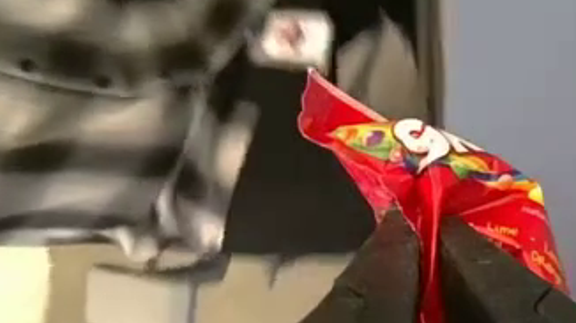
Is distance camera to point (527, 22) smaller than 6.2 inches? No
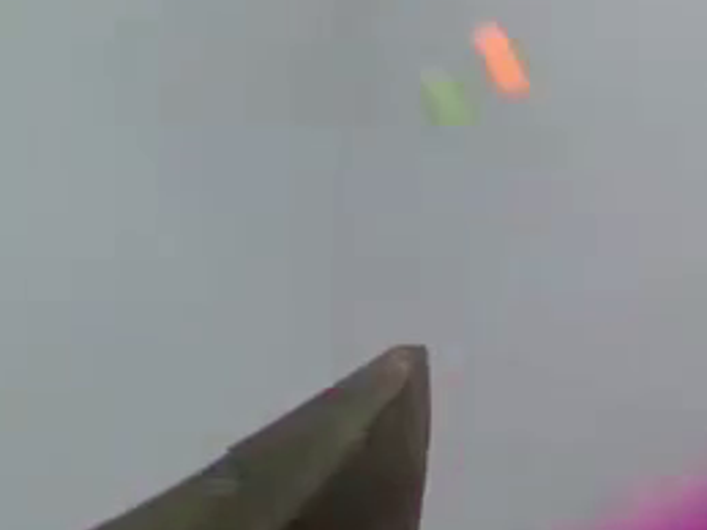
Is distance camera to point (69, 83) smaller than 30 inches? Yes
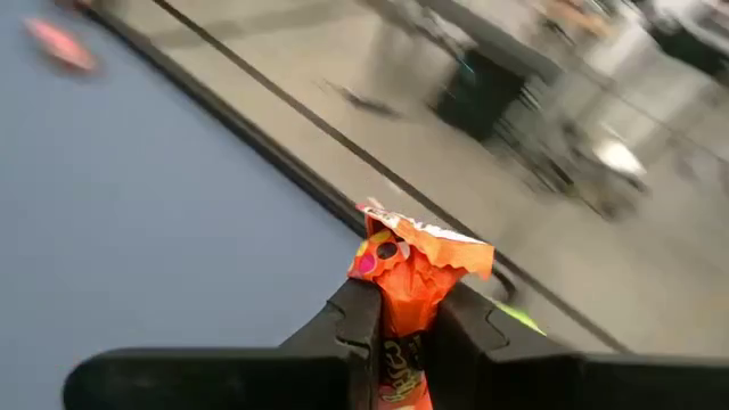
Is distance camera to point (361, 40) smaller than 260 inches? Yes
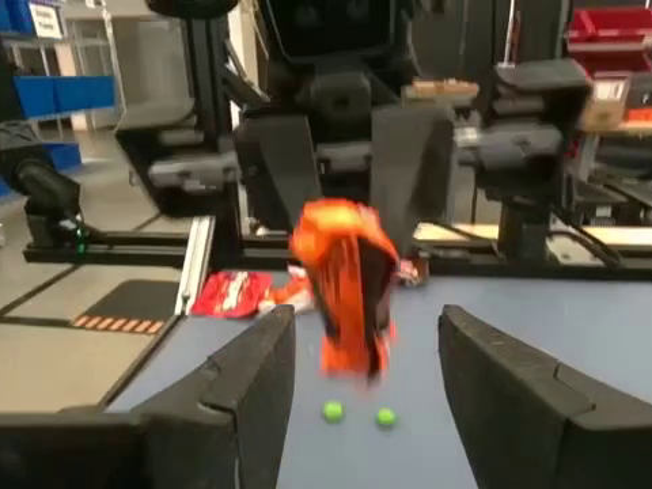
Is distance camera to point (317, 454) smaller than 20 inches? Yes
